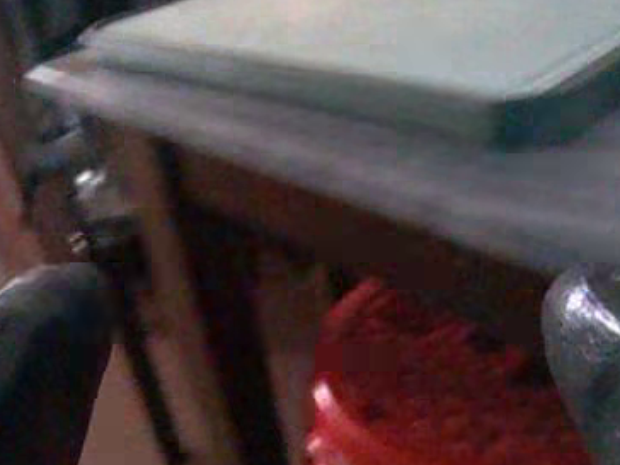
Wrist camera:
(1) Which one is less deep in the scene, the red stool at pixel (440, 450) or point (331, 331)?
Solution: The red stool at pixel (440, 450).
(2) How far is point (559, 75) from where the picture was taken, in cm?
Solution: 28.2 centimetres.
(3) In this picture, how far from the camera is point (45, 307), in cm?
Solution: 7.8 centimetres.
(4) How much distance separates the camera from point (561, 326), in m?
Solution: 0.094 metres.
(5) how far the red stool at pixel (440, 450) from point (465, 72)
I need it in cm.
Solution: 26.6 centimetres.
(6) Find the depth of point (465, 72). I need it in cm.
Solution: 30.2 centimetres.
